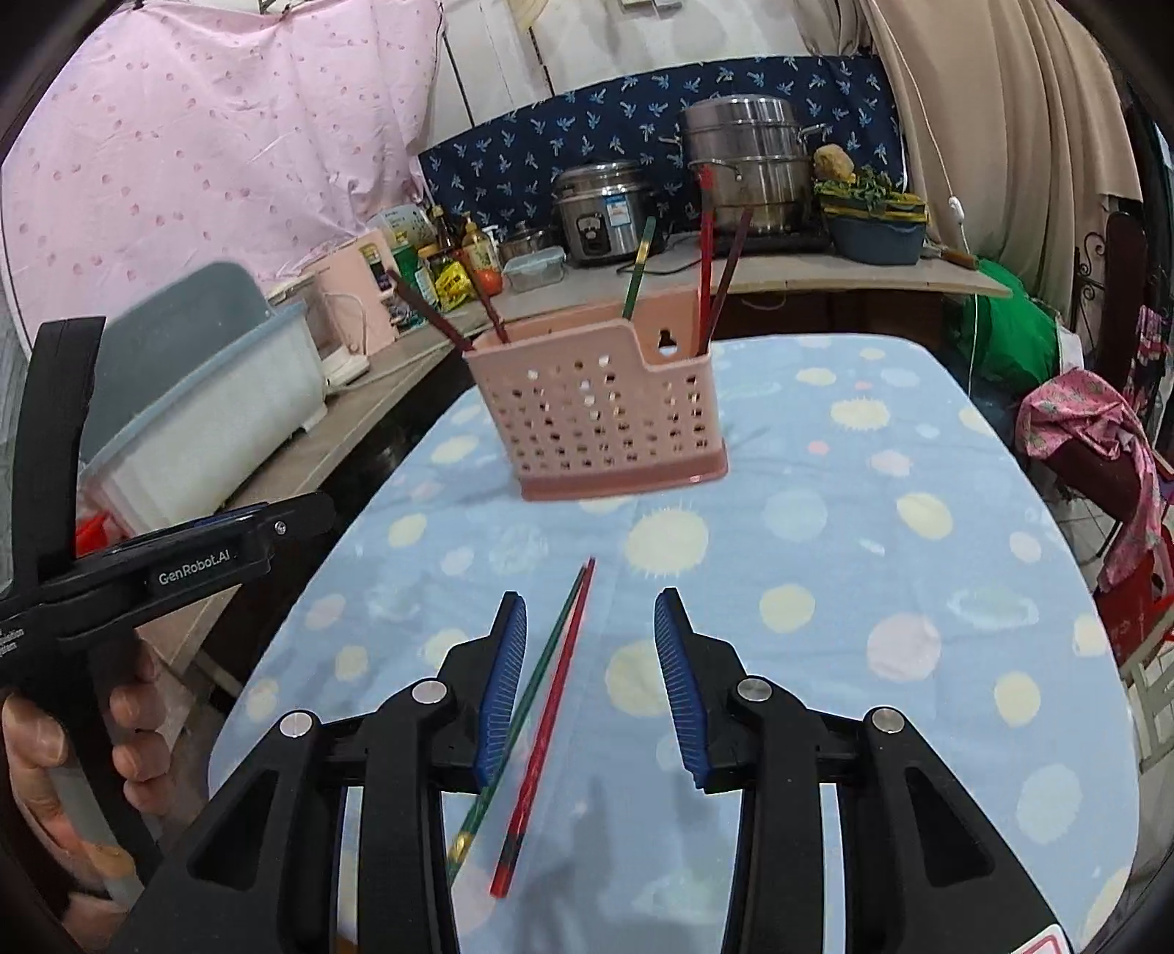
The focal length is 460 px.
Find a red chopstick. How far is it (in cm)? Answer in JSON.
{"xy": [519, 820], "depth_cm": 19.1}
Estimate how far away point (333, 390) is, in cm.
63.7
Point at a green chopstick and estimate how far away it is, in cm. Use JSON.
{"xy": [462, 842], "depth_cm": 18.3}
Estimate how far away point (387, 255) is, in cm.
75.7
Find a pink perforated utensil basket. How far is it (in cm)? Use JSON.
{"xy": [596, 405], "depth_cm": 33.6}
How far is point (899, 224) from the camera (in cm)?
58.8
